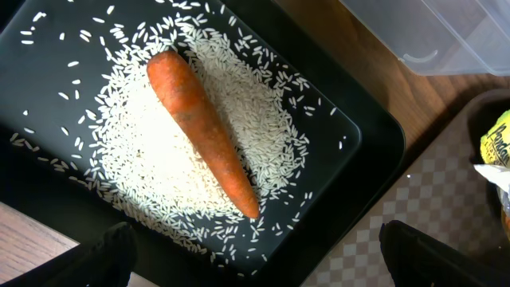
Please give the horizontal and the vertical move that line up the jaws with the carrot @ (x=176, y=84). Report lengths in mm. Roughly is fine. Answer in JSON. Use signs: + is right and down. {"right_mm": -49, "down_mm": -35}
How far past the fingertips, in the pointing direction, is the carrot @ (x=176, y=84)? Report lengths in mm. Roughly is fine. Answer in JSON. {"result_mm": 87}
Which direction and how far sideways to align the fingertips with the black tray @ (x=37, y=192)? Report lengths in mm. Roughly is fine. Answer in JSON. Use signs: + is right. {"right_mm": -138}
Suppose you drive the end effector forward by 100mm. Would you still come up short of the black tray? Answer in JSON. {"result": false}
